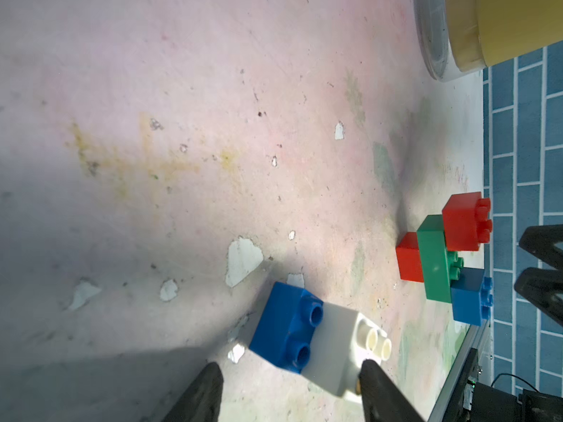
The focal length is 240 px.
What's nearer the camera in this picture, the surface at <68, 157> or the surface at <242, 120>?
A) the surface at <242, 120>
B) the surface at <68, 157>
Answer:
B
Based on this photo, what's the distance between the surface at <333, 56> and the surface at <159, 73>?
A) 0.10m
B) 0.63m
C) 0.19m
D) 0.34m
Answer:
A
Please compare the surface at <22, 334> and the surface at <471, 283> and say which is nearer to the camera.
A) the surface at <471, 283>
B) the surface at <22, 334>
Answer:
B
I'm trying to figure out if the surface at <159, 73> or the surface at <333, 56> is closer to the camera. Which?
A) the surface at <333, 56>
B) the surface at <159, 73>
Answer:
B
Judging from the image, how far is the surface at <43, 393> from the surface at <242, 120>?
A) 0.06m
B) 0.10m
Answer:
B
